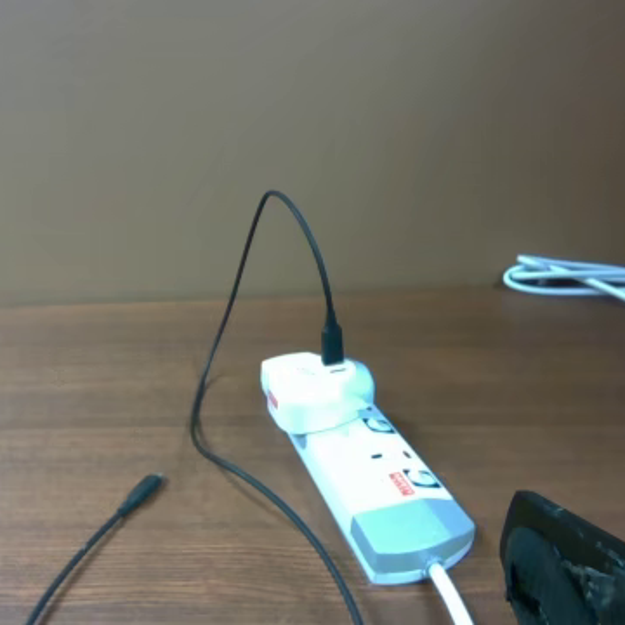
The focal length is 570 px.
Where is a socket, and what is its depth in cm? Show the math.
Pixel: (372, 481)
Edges: (301, 352), (429, 565)
Size in the image = √((429 - 301)² + (565 - 352)²) = 249 px
Actual size ≈ 15.4 cm
Depth = focal length × actual size / size in the image = 570 × 15.4 / 249 = 35.3 cm
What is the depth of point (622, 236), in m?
0.612
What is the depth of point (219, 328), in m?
0.565
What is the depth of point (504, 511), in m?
0.333
